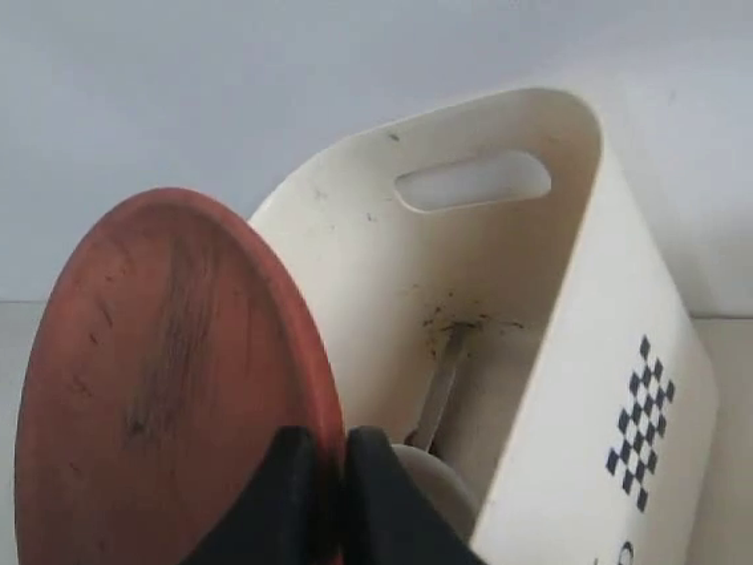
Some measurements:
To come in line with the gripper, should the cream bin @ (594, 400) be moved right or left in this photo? Left
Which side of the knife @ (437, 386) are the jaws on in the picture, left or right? Left
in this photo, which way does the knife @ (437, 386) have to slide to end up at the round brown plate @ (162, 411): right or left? Left
